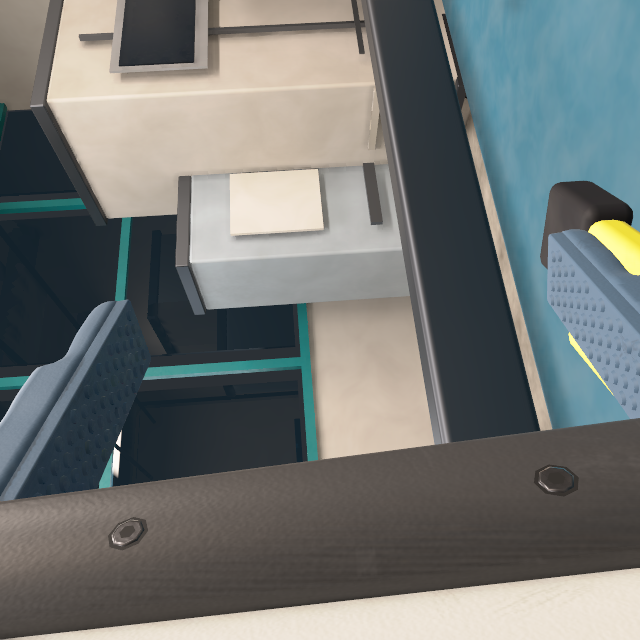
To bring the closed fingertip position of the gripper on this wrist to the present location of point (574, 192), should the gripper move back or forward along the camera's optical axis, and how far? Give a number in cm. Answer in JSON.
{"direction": "forward", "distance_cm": 8.3}

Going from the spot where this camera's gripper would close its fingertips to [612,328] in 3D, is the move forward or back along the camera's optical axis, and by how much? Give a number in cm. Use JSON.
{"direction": "back", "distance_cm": 4.1}

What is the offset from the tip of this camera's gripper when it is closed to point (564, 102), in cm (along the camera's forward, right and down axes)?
(35.8, 20.6, -18.2)

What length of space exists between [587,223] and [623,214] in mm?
13

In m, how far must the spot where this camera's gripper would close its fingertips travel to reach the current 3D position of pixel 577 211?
0.127

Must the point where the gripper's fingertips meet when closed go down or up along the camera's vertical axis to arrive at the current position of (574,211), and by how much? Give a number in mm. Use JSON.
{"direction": "up", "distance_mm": 37}

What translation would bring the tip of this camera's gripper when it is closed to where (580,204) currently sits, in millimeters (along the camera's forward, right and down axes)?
(74, 97, -40)

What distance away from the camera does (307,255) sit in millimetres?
3557

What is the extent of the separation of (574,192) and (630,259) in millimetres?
74

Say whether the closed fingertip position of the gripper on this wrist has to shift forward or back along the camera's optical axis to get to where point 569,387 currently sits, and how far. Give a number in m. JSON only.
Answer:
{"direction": "forward", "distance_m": 0.385}

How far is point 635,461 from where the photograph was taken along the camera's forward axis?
69 mm

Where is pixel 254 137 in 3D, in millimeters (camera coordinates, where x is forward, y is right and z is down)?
(3563, -386, -1076)

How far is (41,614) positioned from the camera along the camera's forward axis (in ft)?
0.212

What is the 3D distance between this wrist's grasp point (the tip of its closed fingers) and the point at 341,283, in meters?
3.718

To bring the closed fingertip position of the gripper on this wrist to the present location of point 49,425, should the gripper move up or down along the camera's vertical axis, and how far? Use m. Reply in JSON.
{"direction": "down", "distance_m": 0.026}

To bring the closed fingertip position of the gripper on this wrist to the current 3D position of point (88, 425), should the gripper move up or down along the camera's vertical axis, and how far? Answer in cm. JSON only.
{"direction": "down", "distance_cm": 2.8}

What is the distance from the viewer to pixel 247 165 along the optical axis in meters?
3.773

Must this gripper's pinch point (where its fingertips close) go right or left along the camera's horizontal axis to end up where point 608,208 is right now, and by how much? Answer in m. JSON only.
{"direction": "right", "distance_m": 0.105}

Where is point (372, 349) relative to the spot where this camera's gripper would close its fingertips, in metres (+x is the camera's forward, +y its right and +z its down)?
(4.370, 0.389, 0.227)
